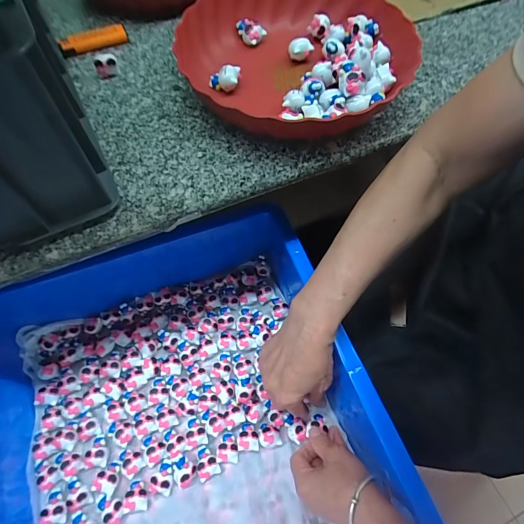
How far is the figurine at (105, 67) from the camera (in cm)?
38.4
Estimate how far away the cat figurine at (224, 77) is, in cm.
35.5
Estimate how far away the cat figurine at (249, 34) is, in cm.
38.9
